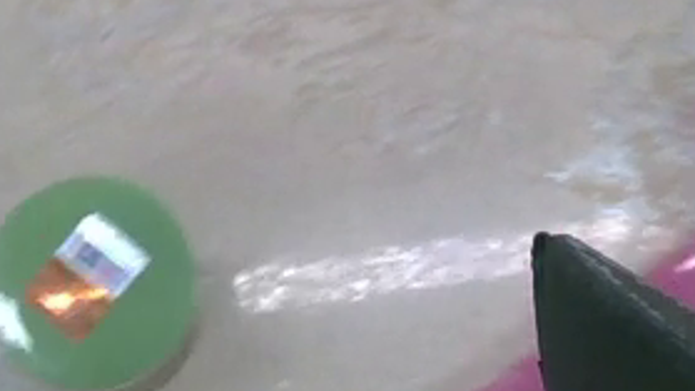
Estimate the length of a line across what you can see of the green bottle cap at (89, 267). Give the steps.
True size ≈ 4.8 cm
Endpoints: (89, 178), (89, 389)
Apparent size = 389 − 178 = 211 px
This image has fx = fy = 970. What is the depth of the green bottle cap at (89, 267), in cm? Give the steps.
Distance = focal length × true size ÷ apparent size = 970 × 4.8 ÷ 211 = 22.1 cm
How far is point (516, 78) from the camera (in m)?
0.364
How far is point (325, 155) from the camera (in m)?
0.347
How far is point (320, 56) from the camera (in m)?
0.359
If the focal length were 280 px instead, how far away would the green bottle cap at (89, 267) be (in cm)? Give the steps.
Distance = focal length × true size ÷ apparent size = 280 × 4.8 ÷ 211 = 6.4 cm
